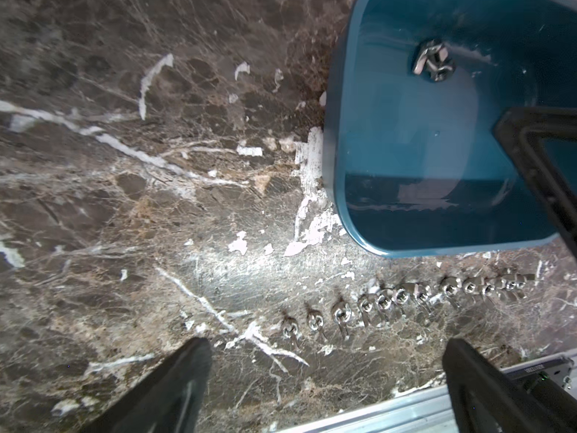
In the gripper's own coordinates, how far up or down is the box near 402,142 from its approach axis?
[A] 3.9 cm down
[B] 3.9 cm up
B
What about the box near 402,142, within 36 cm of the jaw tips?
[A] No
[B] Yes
B
